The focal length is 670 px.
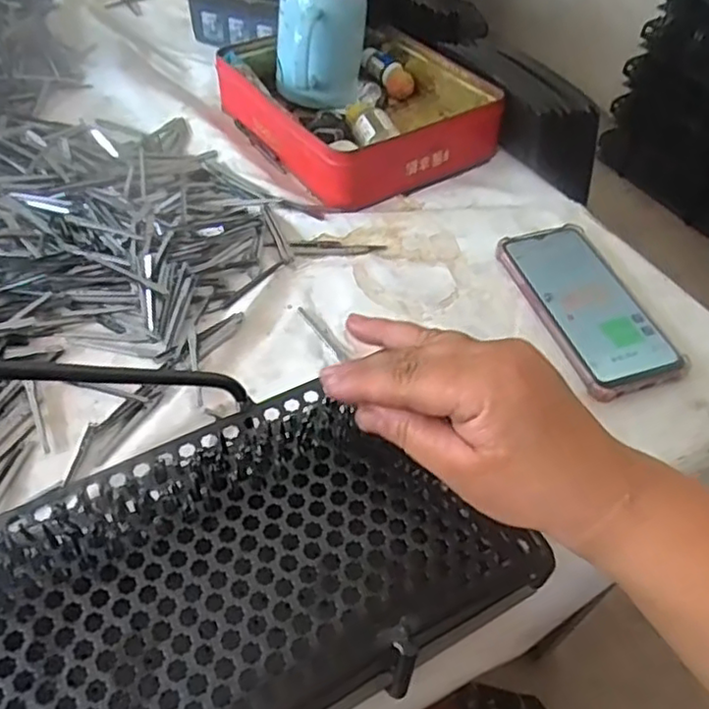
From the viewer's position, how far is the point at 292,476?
33.2 centimetres

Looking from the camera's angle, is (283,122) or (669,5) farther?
(669,5)

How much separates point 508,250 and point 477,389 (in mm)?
297

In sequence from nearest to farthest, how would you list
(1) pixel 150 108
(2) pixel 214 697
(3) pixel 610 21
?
(2) pixel 214 697 → (1) pixel 150 108 → (3) pixel 610 21

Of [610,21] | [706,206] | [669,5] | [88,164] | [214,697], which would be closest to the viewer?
[214,697]

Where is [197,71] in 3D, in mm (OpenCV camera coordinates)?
(-177, -320, 753)

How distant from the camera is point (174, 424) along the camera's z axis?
1.417 ft

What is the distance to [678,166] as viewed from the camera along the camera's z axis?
4.771 feet

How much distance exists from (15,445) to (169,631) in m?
0.20

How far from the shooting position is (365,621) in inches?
11.31

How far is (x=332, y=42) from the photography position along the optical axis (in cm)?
64.4

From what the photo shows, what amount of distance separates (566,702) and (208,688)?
2.245 ft

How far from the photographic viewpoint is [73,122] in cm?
66.3

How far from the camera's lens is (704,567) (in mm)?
277

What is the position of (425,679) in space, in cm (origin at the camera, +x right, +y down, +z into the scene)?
(4.1, 18.5, 38.1)

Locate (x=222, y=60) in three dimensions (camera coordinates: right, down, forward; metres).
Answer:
(-0.132, -0.293, 0.664)

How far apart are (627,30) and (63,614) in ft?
5.78

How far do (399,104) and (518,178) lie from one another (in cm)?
17.1

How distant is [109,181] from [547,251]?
36.9 cm

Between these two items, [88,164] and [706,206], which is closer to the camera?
[88,164]

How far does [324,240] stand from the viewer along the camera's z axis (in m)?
0.56

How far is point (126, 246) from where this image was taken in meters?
0.51

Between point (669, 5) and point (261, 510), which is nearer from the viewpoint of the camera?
point (261, 510)
